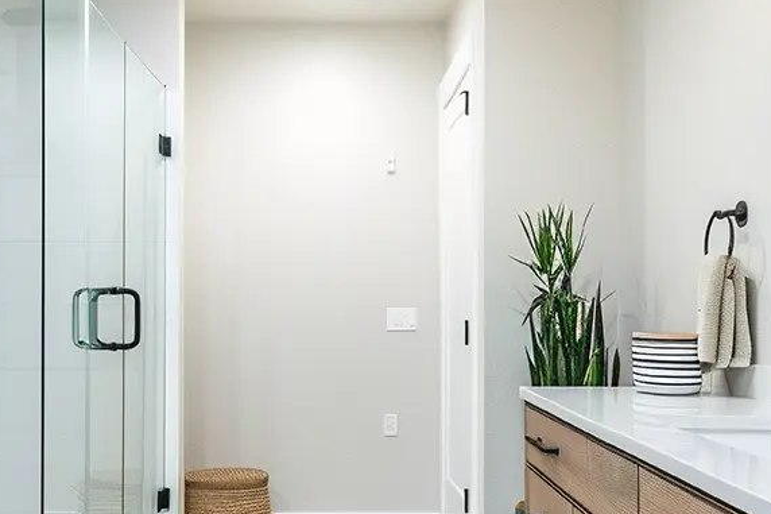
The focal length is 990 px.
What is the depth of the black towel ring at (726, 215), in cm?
252.6
